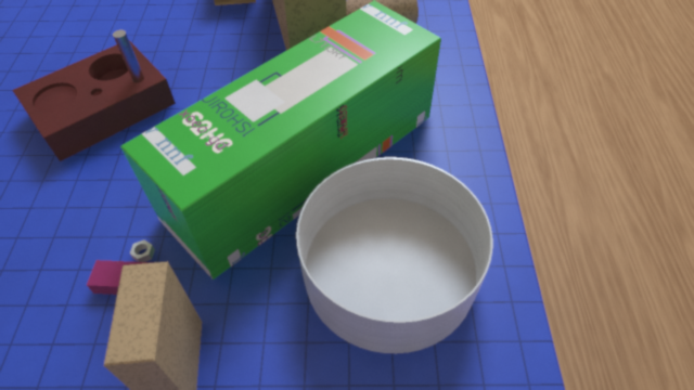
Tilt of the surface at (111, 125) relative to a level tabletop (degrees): 90
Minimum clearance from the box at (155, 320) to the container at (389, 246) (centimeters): 6.6
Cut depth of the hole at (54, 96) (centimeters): 0.4
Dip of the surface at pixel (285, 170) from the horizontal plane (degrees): 90
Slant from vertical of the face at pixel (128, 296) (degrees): 90
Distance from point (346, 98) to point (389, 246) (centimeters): 10.2
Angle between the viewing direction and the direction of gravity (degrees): 37
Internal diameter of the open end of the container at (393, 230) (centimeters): 11.2
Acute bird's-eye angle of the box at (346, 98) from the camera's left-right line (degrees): 44
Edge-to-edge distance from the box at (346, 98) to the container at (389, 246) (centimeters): 1.8
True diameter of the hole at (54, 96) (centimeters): 3.4
